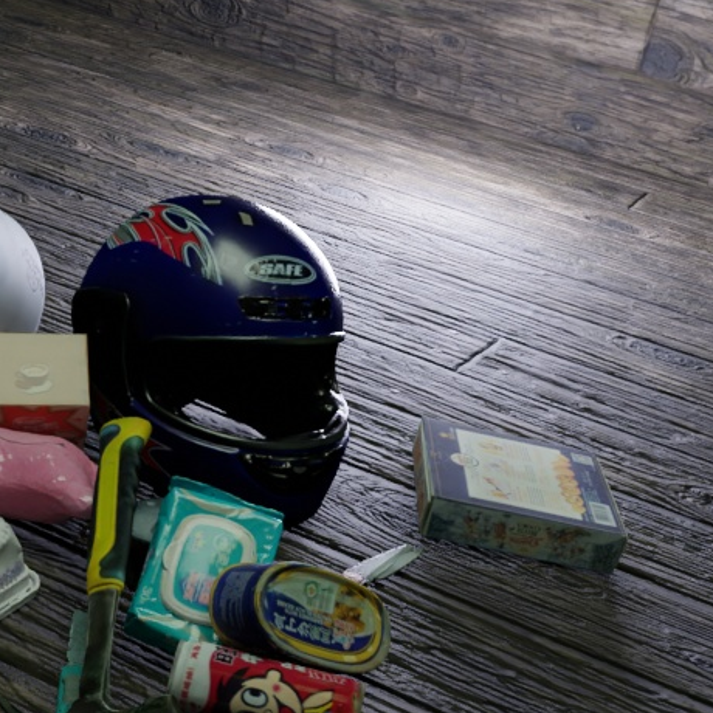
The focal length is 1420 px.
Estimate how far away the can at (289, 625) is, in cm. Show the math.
Opposite edges: (212, 595), (390, 634)
True size: about 13.2 cm
Apparent size = sqrt((390 - 212)^2 + (634 - 595)^2) = 182 px
Depth = focal length * true size / apparent size = 1420 * 13.2 / 182 = 103.0 cm
